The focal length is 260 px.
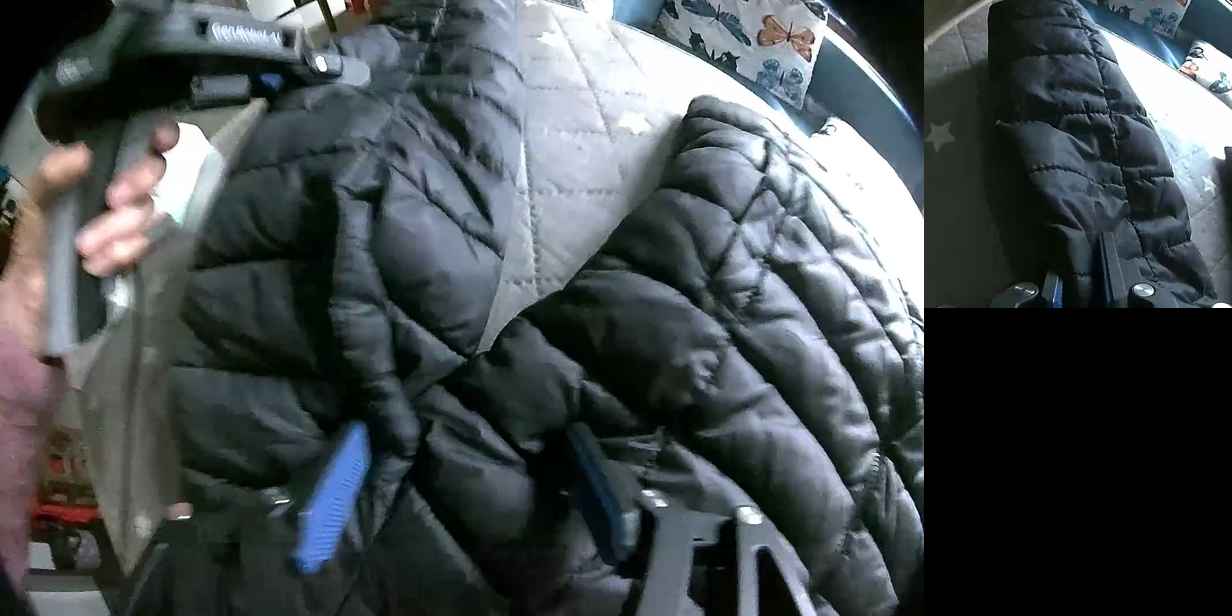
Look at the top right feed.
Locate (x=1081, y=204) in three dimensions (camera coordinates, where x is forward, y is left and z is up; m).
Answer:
(0.118, -0.002, -0.023)

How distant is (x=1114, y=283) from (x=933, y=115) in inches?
6.95

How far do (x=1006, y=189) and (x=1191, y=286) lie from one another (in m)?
0.130

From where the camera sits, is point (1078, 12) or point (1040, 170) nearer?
point (1040, 170)

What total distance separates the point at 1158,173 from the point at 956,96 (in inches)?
6.57

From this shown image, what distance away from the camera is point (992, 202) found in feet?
0.522

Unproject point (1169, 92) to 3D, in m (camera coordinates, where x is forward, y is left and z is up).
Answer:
(0.337, -0.126, 0.086)

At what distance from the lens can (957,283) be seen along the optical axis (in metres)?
0.124

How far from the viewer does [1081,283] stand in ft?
0.305

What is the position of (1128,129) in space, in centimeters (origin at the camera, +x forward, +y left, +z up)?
(15.5, -3.1, 1.5)

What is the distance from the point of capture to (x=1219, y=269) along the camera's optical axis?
0.217 m

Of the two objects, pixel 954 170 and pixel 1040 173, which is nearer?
pixel 1040 173

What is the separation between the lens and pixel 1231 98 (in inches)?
39.95

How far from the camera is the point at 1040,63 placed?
16.3 cm

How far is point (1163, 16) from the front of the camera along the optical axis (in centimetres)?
124.7

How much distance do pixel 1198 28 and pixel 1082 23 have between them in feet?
4.799

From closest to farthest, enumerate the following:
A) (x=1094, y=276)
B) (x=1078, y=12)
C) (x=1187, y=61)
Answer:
(x=1094, y=276)
(x=1078, y=12)
(x=1187, y=61)

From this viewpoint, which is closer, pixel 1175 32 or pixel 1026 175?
pixel 1026 175

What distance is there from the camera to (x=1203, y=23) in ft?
4.150

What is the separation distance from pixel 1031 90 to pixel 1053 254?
94 mm

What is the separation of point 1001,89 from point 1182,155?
0.210 metres

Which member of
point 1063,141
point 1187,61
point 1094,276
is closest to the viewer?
point 1094,276

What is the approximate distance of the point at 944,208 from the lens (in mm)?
144
